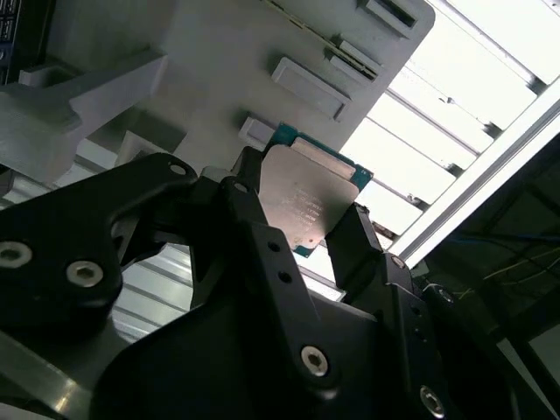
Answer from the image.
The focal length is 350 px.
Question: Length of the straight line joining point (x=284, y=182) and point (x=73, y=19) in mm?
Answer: 200 millimetres

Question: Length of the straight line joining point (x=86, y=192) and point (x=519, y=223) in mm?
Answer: 1453 millimetres

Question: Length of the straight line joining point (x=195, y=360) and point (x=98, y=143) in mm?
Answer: 262 millimetres

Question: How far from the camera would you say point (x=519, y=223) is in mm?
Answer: 1218 millimetres

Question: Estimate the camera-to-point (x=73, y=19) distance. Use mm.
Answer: 227 millimetres

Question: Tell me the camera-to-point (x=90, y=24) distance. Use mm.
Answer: 229 millimetres

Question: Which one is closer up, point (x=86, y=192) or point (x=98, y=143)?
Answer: point (x=86, y=192)

